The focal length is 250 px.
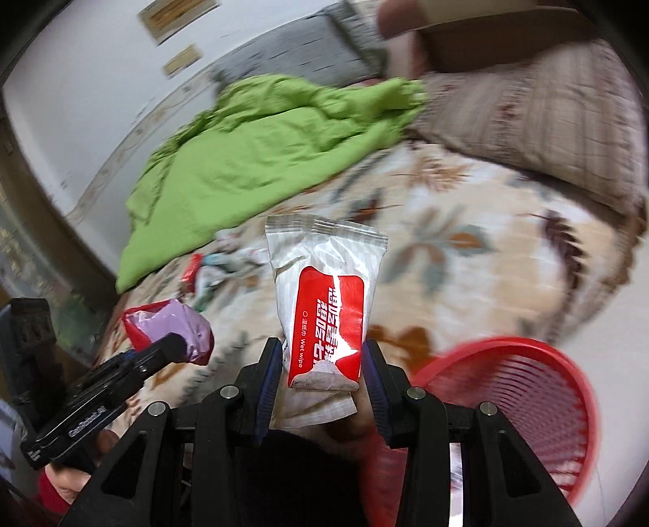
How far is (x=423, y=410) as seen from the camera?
0.214 ft

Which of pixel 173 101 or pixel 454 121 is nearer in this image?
pixel 454 121

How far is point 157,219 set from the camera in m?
0.717

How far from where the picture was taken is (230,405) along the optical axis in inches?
2.72

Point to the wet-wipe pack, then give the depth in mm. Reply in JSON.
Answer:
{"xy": [325, 300], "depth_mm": 114}

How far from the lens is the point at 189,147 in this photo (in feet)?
2.420

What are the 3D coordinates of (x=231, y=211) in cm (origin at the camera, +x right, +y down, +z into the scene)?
(-25.8, -19.8, 67.2)

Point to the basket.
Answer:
[527,405]

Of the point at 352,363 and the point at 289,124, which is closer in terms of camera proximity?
the point at 352,363

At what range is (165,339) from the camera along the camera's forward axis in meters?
0.143

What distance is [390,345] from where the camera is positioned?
0.797ft

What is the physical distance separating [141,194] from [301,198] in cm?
66.6

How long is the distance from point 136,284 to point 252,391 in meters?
1.006

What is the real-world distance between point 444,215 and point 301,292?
0.299 meters

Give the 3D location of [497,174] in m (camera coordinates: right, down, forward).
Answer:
(0.309, -0.185, 0.324)

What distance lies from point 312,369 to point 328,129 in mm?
714

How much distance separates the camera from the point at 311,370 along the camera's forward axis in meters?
0.103

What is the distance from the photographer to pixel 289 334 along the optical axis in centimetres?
10.8

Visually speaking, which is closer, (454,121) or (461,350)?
(461,350)
